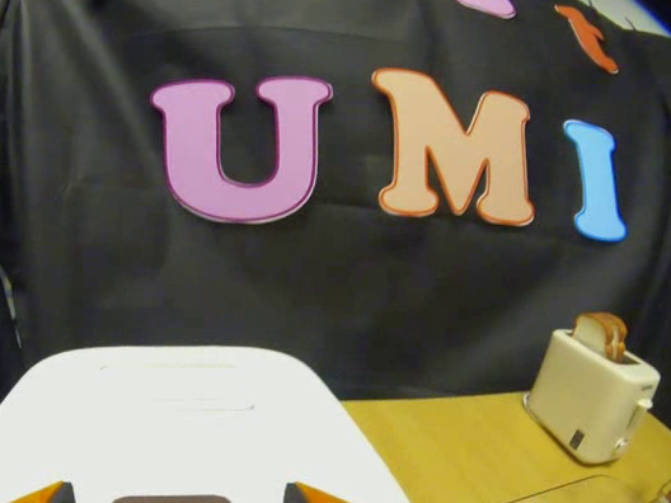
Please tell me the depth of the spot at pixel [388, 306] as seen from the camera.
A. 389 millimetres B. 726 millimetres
B. 726 millimetres
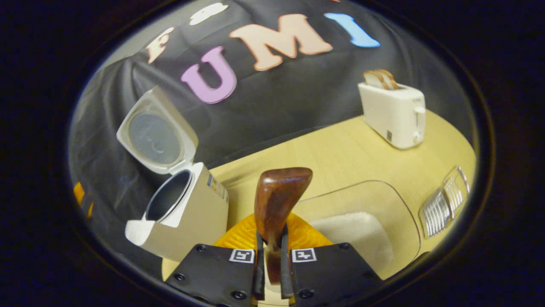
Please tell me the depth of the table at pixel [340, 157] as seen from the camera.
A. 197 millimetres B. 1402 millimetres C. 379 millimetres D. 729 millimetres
C. 379 millimetres
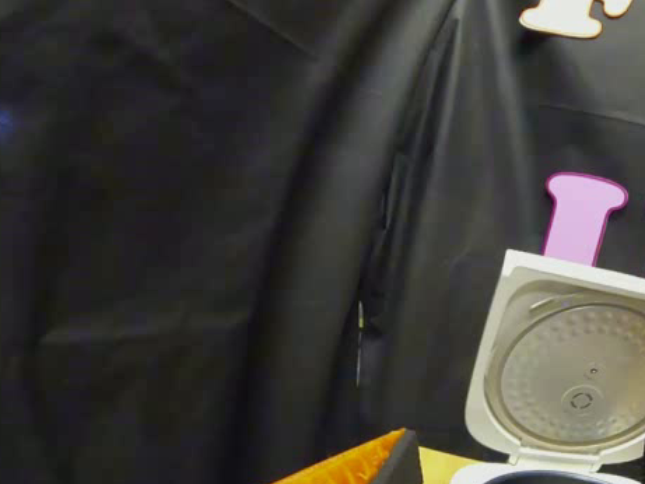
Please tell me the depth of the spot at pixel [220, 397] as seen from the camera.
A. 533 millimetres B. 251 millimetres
A. 533 millimetres
